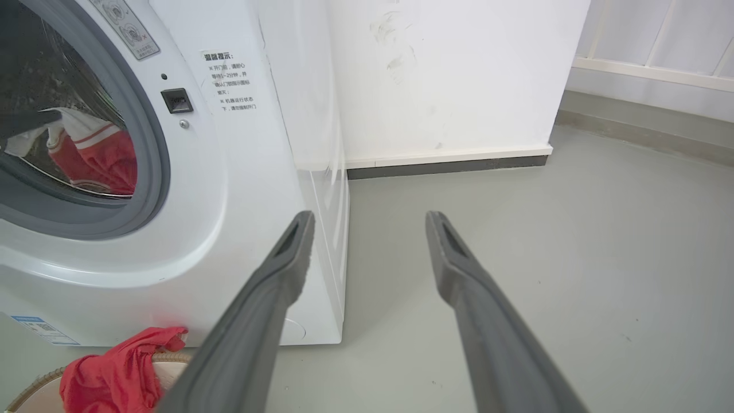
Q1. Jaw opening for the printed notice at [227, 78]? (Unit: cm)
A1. around 3.2 cm

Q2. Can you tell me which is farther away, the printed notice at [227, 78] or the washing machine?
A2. the washing machine

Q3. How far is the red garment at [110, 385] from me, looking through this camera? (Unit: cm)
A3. around 39.2 cm

